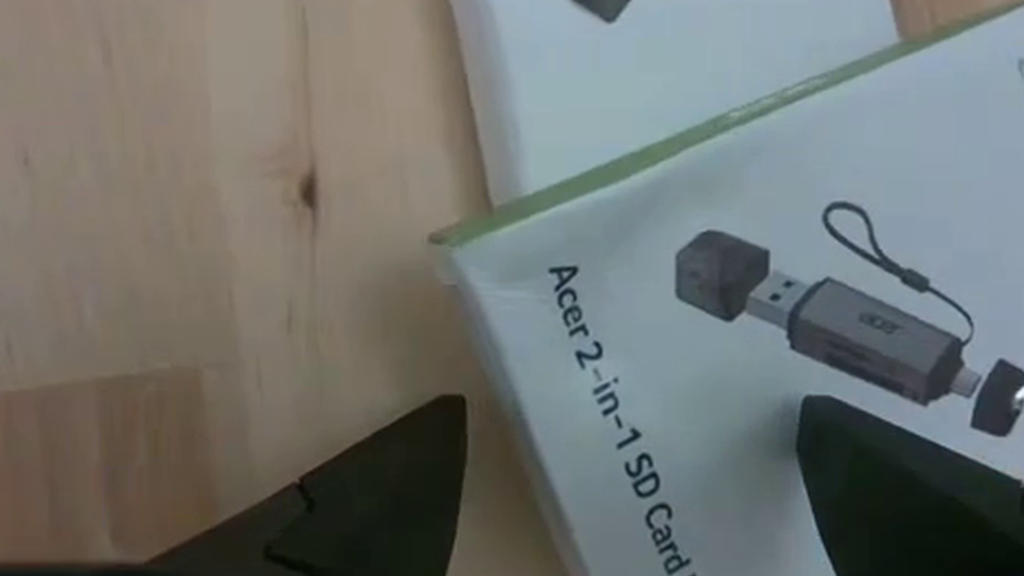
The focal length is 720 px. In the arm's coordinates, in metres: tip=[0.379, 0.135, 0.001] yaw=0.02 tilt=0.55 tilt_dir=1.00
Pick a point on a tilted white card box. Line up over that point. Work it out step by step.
Tilted white card box: at (830, 360)
Going straight down, the gripper lands at: (636, 420)
Error right in the picture ≈ 0.027 m
Error up in the picture ≈ 0.008 m
Picture right, in the arm's axes = (cos(yaw), sin(yaw)) = (cos(0.02), sin(0.02)) = (1.000, 0.020)
Picture up, in the arm's axes = (-sin(yaw), cos(yaw)) = (-0.020, 1.000)
Move = error right × picture right + error up × picture up = 0.027 × (1.000, 0.020) + 0.008 × (-0.020, 1.000) = (0.027, 0.009) m
New position = tip + move = (0.379, 0.135) + (0.027, 0.009) = (0.406, 0.144) m
Distance to move = √(0.027² + 0.009²) = 0.028 m
Lined up to begin with (within 0.02 m)? 0.028 ≥ 0.02, so no
